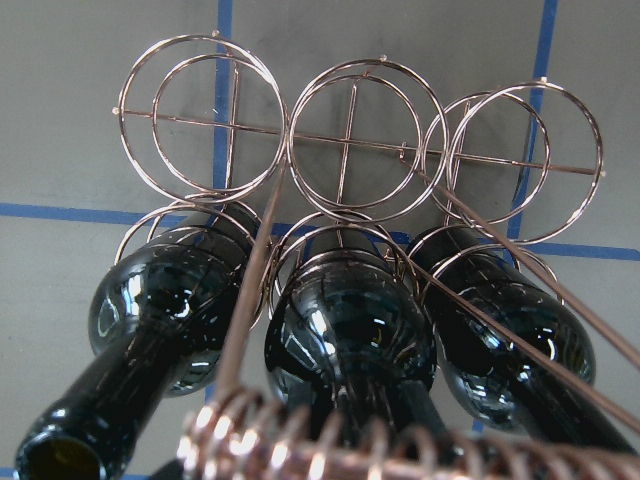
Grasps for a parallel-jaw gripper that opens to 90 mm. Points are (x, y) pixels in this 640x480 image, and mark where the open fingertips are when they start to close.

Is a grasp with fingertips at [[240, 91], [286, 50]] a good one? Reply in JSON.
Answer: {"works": true}

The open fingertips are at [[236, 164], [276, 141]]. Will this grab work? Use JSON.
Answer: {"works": false, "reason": "finger_hits_object"}

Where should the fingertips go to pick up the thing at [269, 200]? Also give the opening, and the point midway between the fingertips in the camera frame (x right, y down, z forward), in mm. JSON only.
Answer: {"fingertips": [[257, 92], [286, 69]], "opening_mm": 27, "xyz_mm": [-39, -113, 336]}

